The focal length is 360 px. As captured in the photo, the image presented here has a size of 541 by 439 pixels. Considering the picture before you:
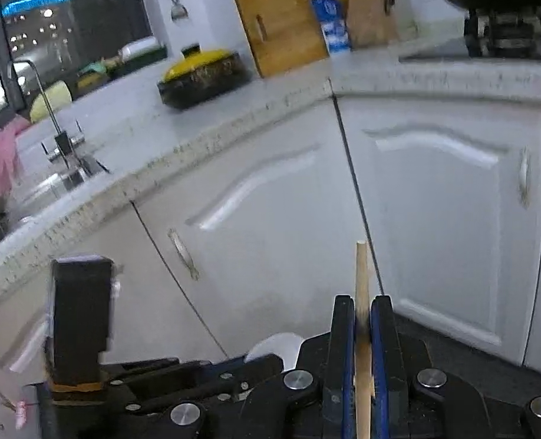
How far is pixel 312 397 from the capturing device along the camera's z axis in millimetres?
79

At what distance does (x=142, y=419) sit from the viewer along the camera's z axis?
0.490 ft

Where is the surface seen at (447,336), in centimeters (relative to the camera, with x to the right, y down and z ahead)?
(49.1, 34.3, 91.0)

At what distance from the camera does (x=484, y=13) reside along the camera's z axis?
57.7 cm

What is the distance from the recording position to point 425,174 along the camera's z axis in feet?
2.15

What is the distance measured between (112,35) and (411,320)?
1.33 meters

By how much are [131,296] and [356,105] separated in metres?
0.57

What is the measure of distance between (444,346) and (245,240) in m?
0.64

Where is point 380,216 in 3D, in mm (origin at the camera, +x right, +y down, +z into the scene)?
(261, -7, 840)

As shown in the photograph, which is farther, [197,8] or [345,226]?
[197,8]

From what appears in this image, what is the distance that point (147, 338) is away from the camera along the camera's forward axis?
62.9 cm

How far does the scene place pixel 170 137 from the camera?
662 millimetres

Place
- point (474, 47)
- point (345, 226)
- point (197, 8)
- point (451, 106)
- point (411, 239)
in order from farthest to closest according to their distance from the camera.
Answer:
point (197, 8), point (345, 226), point (411, 239), point (474, 47), point (451, 106)

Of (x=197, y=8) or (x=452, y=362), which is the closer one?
(x=452, y=362)

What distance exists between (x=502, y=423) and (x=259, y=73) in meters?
0.99

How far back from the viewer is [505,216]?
549 mm

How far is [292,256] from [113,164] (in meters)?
0.42

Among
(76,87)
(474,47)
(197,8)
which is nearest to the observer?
(474,47)

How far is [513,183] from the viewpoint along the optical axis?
502 mm

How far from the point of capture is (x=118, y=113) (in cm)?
101.0

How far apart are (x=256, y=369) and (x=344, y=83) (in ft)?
1.97

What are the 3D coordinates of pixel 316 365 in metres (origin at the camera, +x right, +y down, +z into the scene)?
(0.011, 0.039, 0.091)

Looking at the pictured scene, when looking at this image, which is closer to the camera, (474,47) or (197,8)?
(474,47)
